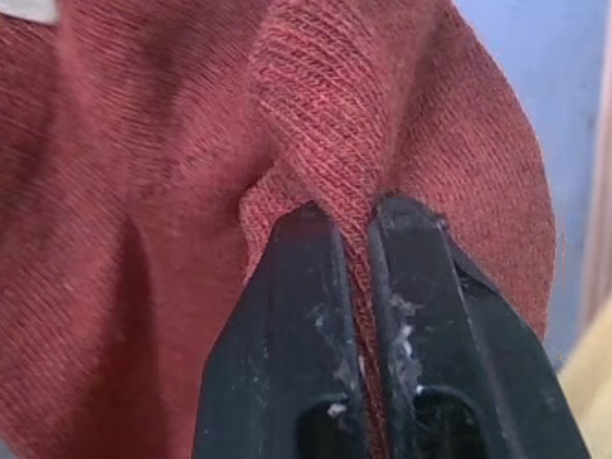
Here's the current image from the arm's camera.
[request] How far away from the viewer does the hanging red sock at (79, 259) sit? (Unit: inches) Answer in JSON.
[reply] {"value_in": 5.0}
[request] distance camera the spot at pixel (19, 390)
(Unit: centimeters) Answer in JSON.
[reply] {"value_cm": 12.6}
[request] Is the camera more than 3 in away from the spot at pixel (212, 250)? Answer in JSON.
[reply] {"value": true}
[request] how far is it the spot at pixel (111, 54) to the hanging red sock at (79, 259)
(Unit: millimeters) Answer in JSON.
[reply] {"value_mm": 40}
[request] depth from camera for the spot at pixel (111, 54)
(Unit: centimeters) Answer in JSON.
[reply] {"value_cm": 10.5}
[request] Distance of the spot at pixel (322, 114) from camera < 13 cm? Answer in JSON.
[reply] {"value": true}
